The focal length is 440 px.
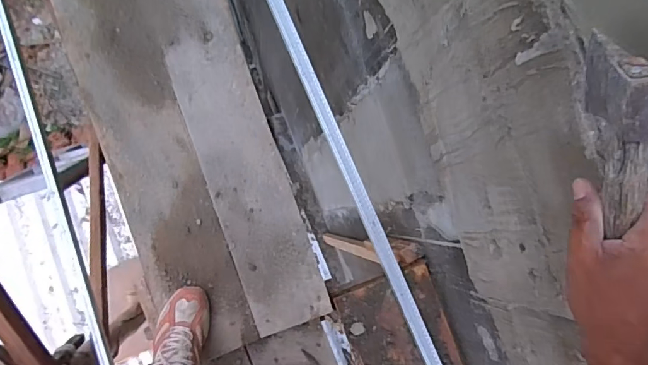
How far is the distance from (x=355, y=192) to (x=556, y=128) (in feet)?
2.087

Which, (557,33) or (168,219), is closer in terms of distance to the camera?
(557,33)

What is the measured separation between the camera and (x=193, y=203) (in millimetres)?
1030

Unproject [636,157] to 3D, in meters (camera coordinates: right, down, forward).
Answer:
(0.227, -0.018, 0.320)

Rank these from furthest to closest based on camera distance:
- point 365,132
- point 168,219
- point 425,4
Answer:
point 365,132 → point 168,219 → point 425,4

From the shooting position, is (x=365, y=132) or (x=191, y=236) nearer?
(x=191, y=236)

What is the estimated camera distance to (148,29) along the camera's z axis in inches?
41.53

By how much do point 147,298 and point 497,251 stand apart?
0.793 metres

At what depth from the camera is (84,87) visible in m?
1.035

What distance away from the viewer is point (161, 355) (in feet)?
2.899

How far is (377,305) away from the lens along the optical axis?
1105 mm

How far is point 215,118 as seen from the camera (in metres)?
1.058

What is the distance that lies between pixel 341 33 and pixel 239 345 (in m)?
0.852

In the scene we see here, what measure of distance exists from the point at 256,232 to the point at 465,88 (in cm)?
60.3

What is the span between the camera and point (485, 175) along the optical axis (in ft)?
2.161

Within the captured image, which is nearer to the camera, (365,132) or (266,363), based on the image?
(266,363)

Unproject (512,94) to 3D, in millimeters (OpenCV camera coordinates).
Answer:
(231, -107, 538)

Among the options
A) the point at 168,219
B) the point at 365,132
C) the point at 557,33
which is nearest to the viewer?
the point at 557,33

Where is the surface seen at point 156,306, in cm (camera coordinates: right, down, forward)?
(-38.4, 28.4, 101.0)

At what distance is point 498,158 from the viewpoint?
2.006ft

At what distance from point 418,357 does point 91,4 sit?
3.844 feet

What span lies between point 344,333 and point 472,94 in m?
0.709

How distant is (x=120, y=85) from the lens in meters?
1.039
